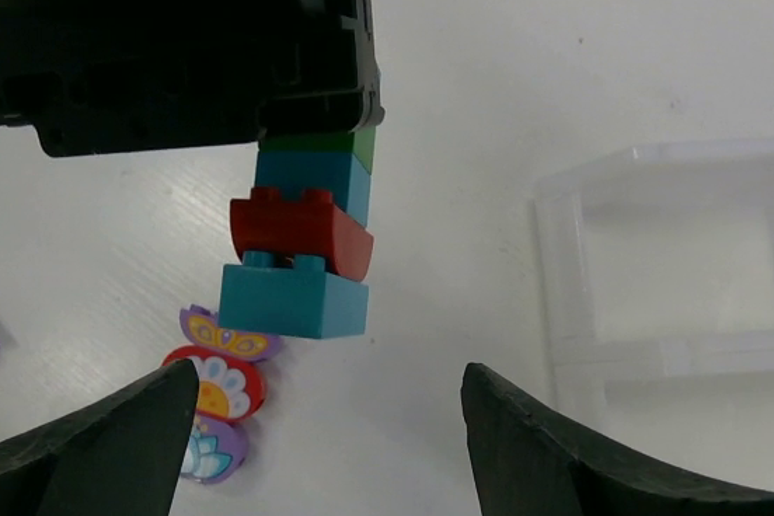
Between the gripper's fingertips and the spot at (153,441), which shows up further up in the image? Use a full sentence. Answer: In the image, the gripper's fingertips appear further up.
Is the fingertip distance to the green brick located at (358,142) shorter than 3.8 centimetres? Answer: No
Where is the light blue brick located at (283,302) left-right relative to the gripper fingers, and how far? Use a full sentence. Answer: For the fingers to line up with the light blue brick located at (283,302), the hand should shift 1.2 centimetres left.
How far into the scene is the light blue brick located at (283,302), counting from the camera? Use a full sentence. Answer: The camera is separated from the light blue brick located at (283,302) by 15.3 centimetres.
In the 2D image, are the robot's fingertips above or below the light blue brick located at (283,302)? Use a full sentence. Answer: In the 2D image, the robot's fingertips are below the light blue brick located at (283,302).
